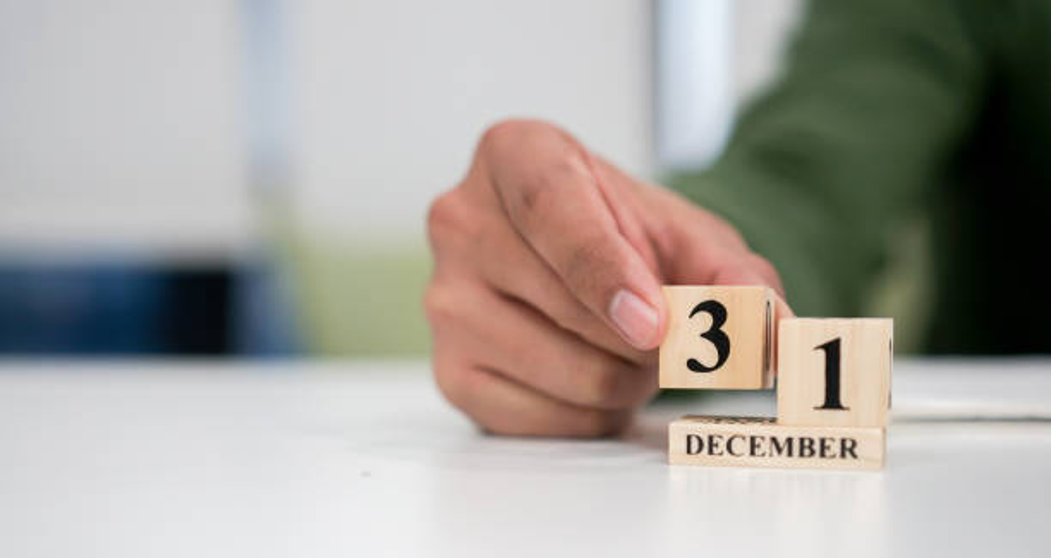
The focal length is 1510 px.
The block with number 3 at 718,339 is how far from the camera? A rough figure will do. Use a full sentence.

Measured from the camera, the block with number 3 at 718,339 is 365 millimeters away.

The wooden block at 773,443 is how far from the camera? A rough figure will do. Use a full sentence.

Measured from the camera, the wooden block at 773,443 is 353 millimeters away.

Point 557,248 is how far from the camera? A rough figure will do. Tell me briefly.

Measured from the camera, point 557,248 is 376 millimeters away.

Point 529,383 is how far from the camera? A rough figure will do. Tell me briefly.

Measured from the camera, point 529,383 is 404 millimeters away.

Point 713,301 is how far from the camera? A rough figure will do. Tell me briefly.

Measured from the camera, point 713,301 is 364 millimeters away.

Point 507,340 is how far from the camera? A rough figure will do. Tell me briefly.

Measured from the camera, point 507,340 is 406 millimeters away.

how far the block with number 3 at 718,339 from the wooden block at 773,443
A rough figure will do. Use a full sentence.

Taking depth into account, the block with number 3 at 718,339 and the wooden block at 773,443 are 29 millimeters apart.

